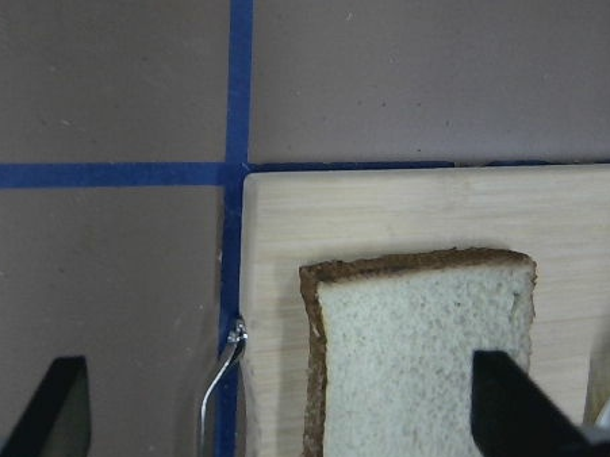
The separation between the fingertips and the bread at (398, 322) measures 0.12m.
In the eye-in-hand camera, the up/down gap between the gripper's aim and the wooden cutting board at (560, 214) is 0.01m up.
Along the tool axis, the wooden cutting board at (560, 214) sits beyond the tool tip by 0.13m.
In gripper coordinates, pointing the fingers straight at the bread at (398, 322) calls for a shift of 0.06m right and 0.03m down.
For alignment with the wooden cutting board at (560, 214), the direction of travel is right.
